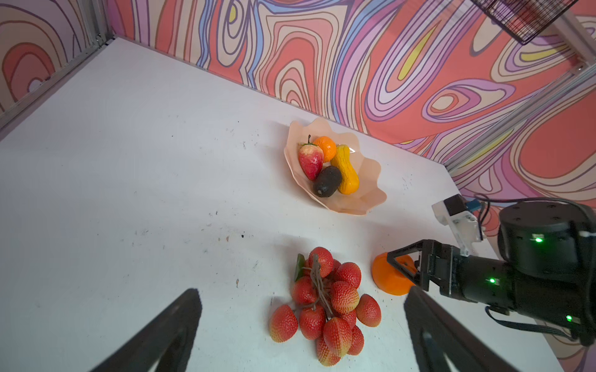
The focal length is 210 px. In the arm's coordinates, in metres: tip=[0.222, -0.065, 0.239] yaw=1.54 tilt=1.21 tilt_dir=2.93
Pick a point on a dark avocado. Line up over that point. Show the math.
Dark avocado: at (327, 181)
Where the gripper would land: (214, 346)
Offset right in the image ≈ 0.152 m
Offset up in the image ≈ 0.255 m
Image right, in the arm's axes = (cos(yaw), sin(yaw)) = (cos(1.54), sin(1.54)) = (0.031, 1.000)
Image up, in the arm's axes = (-sin(yaw), cos(yaw)) = (-1.000, 0.031)
Move = offset right × image right + offset up × image up = 0.152 × (0.031, 1.000) + 0.255 × (-1.000, 0.031) = (-0.250, 0.160) m
Goal = tip + move = (0.222, -0.065) + (-0.250, 0.160) = (-0.028, 0.095) m
Length of the move = √((-0.250)² + 0.160²) = 0.297 m
Lined up already (within 0.02 m)? 0.297 ≥ 0.02, so no
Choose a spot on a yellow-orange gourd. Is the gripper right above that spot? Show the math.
Yellow-orange gourd: at (350, 181)
Where the gripper would land: (214, 346)
Offset right in the image ≈ 0.217 m
Offset up in the image ≈ 0.282 m
Image right, in the arm's axes = (cos(yaw), sin(yaw)) = (cos(1.54), sin(1.54)) = (0.031, 1.000)
Image up, in the arm's axes = (-sin(yaw), cos(yaw)) = (-1.000, 0.031)
Move = offset right × image right + offset up × image up = 0.217 × (0.031, 1.000) + 0.282 × (-1.000, 0.031) = (-0.275, 0.226) m
Goal = tip + move = (0.222, -0.065) + (-0.275, 0.226) = (-0.053, 0.161) m
Length of the move = √((-0.275)² + 0.226²) = 0.356 m
Lined up (within 0.02 m)? 0.356 ≥ 0.02, so no
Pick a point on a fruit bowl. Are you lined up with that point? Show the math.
Fruit bowl: at (354, 204)
Where the gripper would land: (214, 346)
Offset right in the image ≈ 0.232 m
Offset up in the image ≈ 0.237 m
Image right, in the arm's axes = (cos(yaw), sin(yaw)) = (cos(1.54), sin(1.54)) = (0.031, 1.000)
Image up, in the arm's axes = (-sin(yaw), cos(yaw)) = (-1.000, 0.031)
Move = offset right × image right + offset up × image up = 0.232 × (0.031, 1.000) + 0.237 × (-1.000, 0.031) = (-0.230, 0.239) m
Goal = tip + move = (0.222, -0.065) + (-0.230, 0.239) = (-0.008, 0.174) m
Length of the move = √((-0.230)² + 0.239²) = 0.332 m
Lined up (within 0.02 m)? 0.332 ≥ 0.02, so no
